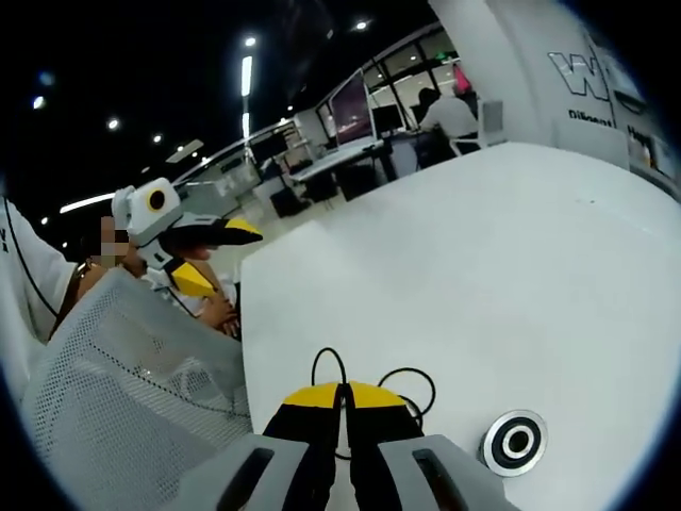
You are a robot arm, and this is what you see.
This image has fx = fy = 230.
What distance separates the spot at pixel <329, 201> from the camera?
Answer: Depth: 345.0 cm.
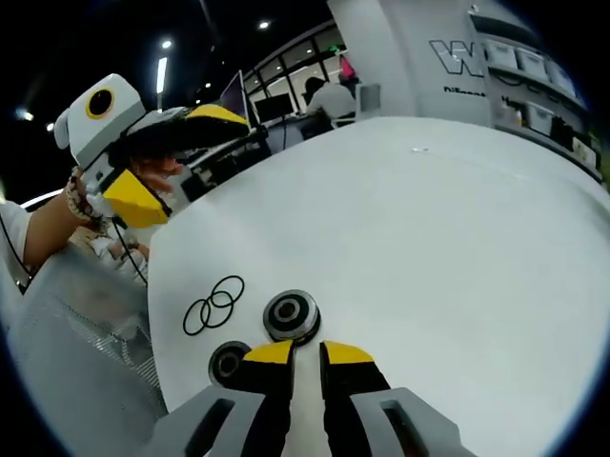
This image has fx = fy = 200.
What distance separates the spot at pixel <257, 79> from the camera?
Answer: Depth: 342.6 cm.
